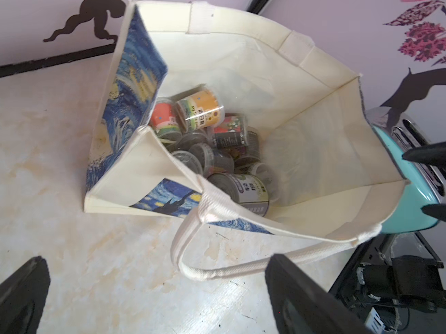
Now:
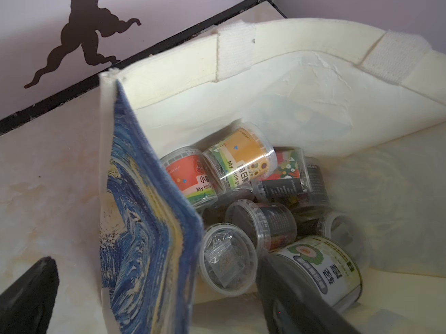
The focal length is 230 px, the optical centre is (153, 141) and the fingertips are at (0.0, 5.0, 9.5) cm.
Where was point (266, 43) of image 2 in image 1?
[221, 21]
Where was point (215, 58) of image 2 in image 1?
[188, 17]
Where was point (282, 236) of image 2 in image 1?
[223, 169]
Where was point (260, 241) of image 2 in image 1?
[207, 167]
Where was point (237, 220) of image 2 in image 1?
[194, 153]
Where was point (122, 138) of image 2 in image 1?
[128, 52]
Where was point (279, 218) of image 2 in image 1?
[222, 158]
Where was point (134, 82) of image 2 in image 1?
[143, 11]
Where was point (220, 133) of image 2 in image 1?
[190, 91]
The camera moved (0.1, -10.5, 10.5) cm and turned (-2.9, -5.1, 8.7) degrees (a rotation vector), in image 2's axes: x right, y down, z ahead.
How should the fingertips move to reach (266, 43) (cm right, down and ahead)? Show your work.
In image 1: (221, 21)
Lens distortion: small, but non-square pixels can throw off triangulation
Estimated depth ≈ 18.2 cm
Right of the camera ≈ 8.9 cm
Down from the camera ≈ -7.3 cm
Offset = (right, down, depth) − fingertips = (8.9, -7.3, 18.2) − (0.0, 5.0, 9.5) = (8.9, -12.3, 8.7) cm
Would closing now pinch that exact spot? no
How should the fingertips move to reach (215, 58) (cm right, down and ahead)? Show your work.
In image 1: (188, 17)
Lens distortion: small, but non-square pixels can throw off triangulation
Estimated depth ≈ 16.2 cm
Right of the camera ≈ 4.3 cm
Down from the camera ≈ -5.5 cm
Offset = (right, down, depth) − fingertips = (4.3, -5.5, 16.2) − (0.0, 5.0, 9.5) = (4.3, -10.5, 6.7) cm
Would closing now pinch that exact spot? no
